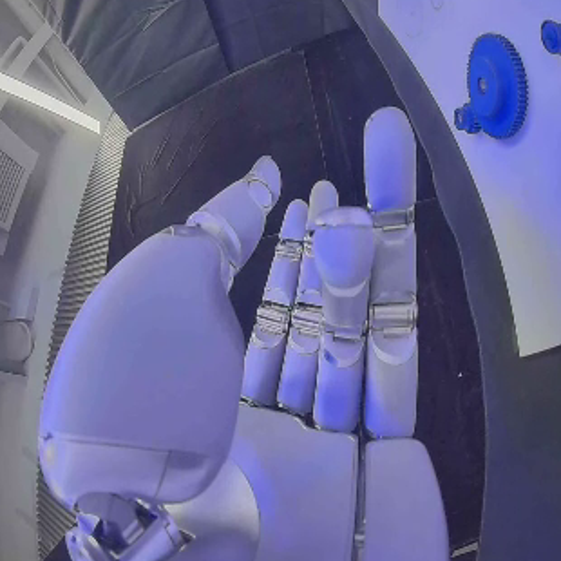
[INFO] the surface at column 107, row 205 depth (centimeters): 113
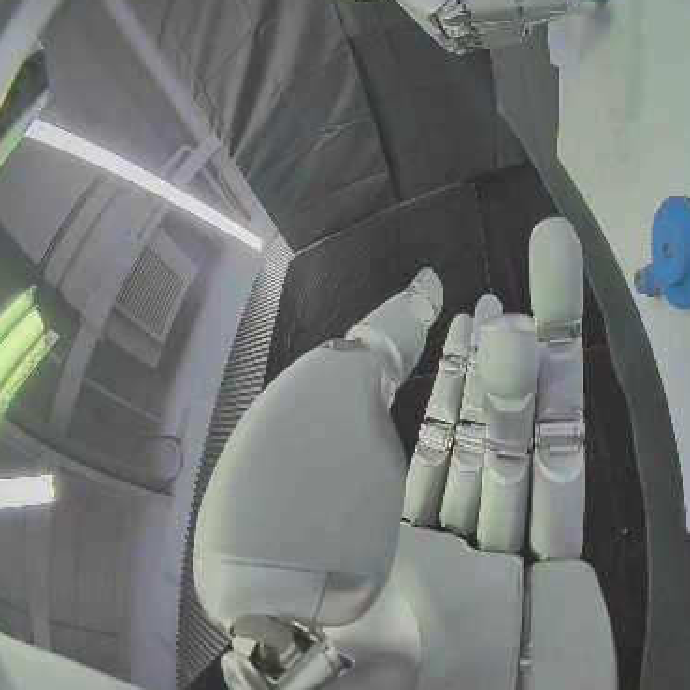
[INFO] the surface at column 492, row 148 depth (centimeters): 90
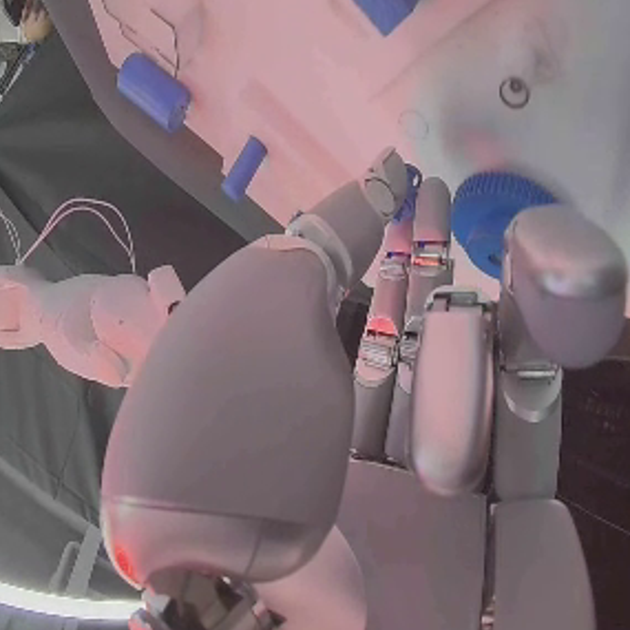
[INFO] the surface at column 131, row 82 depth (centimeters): 19
